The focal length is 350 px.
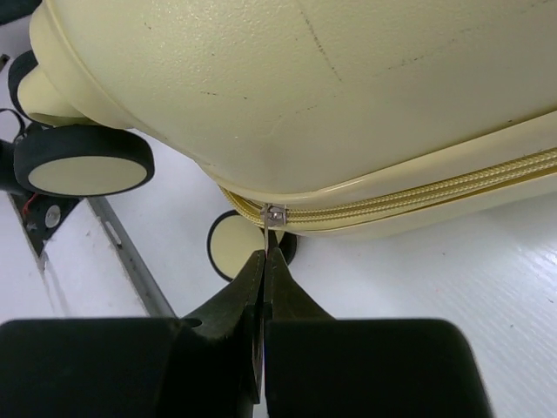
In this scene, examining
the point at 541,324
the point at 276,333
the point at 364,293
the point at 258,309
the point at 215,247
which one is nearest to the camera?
the point at 276,333

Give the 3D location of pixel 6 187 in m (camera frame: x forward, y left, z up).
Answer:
(0.431, 0.347, 0.030)

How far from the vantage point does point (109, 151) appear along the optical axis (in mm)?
182

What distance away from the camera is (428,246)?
0.236 meters

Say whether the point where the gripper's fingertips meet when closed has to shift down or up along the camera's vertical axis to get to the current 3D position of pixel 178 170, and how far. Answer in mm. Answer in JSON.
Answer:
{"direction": "up", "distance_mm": 63}

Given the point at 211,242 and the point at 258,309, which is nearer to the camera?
the point at 258,309

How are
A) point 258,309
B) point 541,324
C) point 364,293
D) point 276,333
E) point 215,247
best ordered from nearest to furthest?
point 276,333
point 258,309
point 541,324
point 364,293
point 215,247

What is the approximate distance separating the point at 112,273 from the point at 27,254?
0.181 metres

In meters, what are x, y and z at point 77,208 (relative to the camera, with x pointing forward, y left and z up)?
(0.430, 0.255, 0.004)

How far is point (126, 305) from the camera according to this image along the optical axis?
35.6 centimetres

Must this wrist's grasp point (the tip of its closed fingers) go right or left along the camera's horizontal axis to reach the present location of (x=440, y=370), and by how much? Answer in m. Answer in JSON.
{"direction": "right", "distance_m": 0.019}

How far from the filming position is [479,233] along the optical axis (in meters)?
0.222

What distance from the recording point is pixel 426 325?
0.033 meters

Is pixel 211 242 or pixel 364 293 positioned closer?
pixel 364 293

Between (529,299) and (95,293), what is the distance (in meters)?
0.401

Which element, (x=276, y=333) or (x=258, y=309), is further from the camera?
(x=258, y=309)

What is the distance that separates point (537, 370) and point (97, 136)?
0.909 feet

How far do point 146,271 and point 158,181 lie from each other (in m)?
0.097

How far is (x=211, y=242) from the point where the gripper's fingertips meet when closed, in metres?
0.176

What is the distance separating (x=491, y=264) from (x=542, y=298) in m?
0.032

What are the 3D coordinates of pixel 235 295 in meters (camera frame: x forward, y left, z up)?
(0.092, 0.012, -0.022)

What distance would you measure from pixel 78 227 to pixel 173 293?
180 millimetres

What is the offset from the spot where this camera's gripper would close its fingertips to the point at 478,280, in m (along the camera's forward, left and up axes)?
(0.069, -0.132, -0.025)

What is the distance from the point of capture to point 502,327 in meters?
0.207

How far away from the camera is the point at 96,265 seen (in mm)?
392

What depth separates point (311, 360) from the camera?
0.102 ft

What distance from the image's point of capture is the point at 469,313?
217mm
